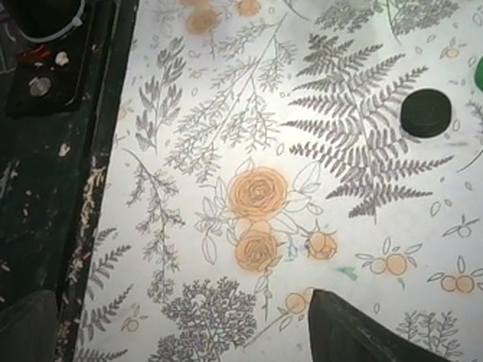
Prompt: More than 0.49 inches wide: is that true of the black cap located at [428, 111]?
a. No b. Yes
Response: b

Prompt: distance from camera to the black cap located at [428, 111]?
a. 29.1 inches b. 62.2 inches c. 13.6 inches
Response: c

